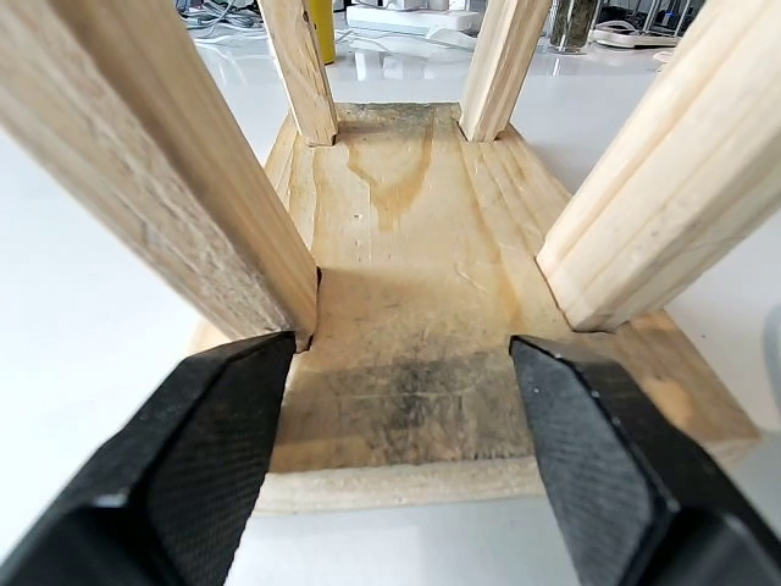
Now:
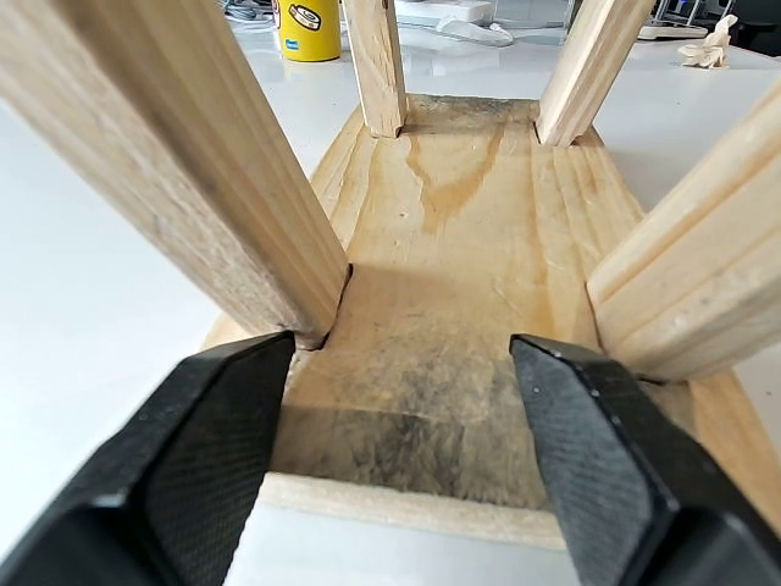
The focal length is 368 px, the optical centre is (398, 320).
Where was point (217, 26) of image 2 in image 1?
moved
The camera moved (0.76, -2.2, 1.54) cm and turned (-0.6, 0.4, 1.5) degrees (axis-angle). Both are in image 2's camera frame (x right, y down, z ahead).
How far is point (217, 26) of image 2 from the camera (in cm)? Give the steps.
Match in image 1: it moved, so can't triangulate
Depth ≈ 6.5 cm
